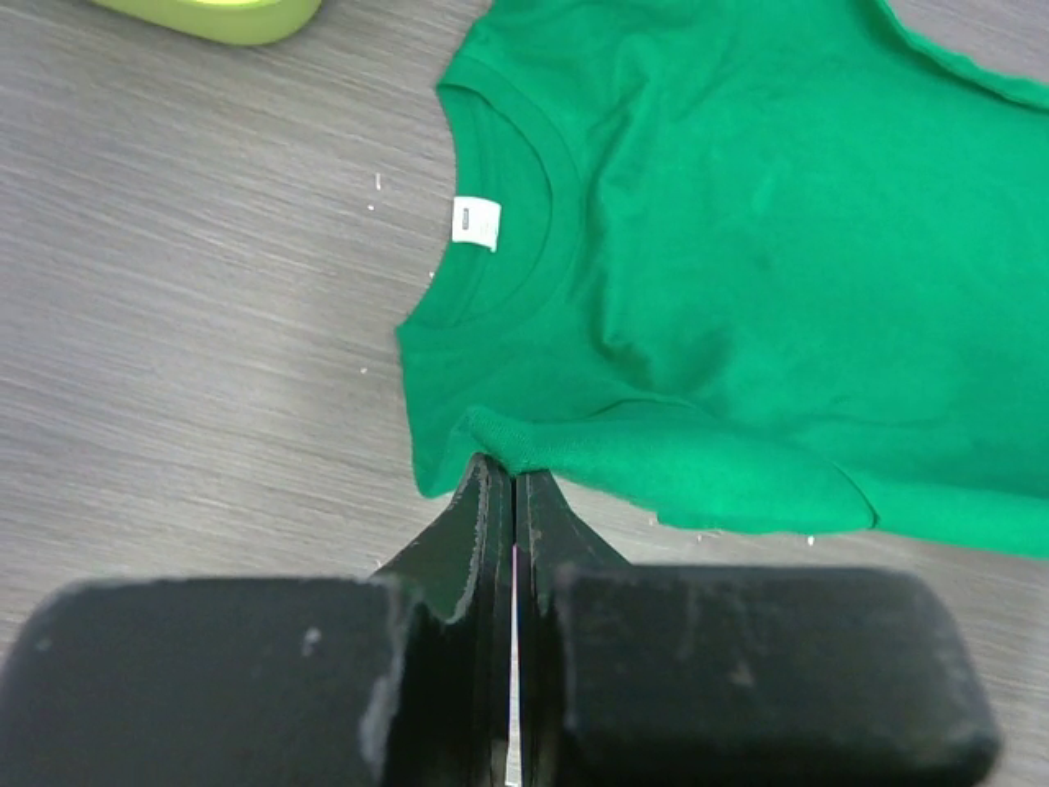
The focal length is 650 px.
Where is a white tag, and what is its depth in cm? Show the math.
Position in the image: (476, 217)
Opposite edges: (453, 219), (499, 226)
Size in the image = √((499 - 453)² + (226 - 219)²) = 47 px
Physical size ≈ 2.9 cm
Distance = focal length · physical size / size in the image = 650 · 2.9 / 47 = 40.1 cm
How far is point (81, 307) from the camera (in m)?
0.36
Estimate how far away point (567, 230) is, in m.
0.41
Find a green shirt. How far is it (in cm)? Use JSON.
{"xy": [756, 310], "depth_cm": 43.4}
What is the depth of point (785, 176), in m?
0.45
